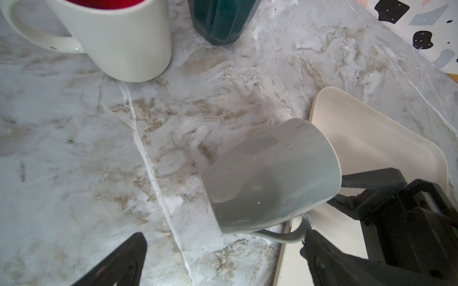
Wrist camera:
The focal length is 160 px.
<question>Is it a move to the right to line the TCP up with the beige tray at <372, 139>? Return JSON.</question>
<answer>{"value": true}</answer>
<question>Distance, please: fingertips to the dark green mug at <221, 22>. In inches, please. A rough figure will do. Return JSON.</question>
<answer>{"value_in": 6}</answer>
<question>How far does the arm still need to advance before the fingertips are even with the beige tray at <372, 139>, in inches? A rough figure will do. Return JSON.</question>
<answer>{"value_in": 6}</answer>
